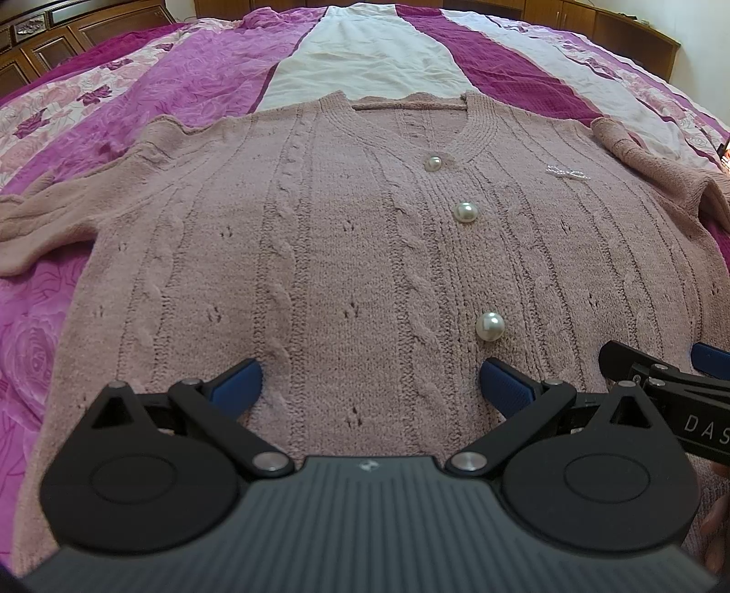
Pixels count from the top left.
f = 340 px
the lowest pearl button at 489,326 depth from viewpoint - 14.6 cm.
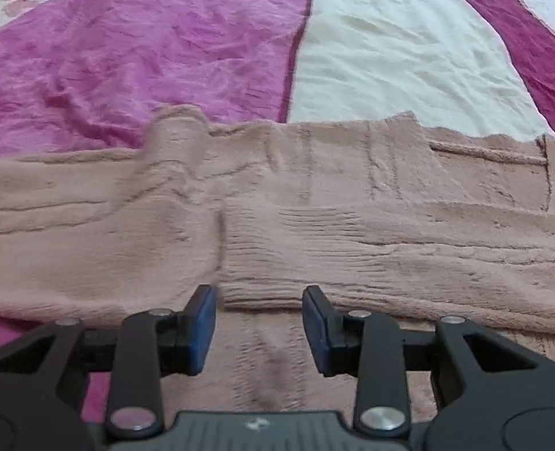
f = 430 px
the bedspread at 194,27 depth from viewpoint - 45.5 cm.
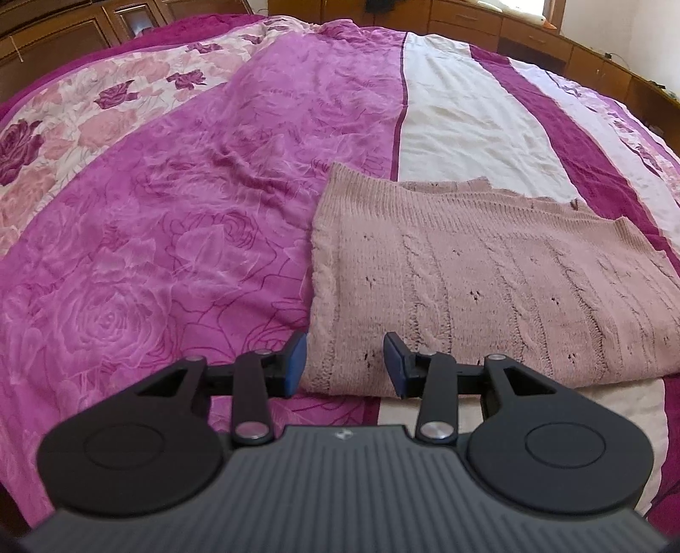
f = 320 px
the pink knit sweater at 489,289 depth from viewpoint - 21.3 cm.
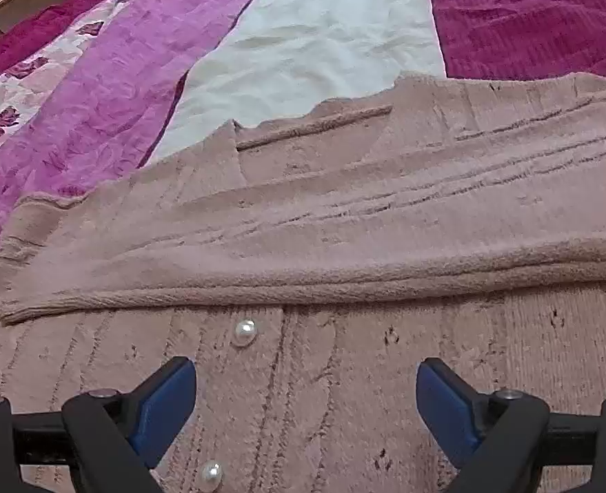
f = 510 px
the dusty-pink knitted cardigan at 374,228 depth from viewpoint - 26.2 cm.
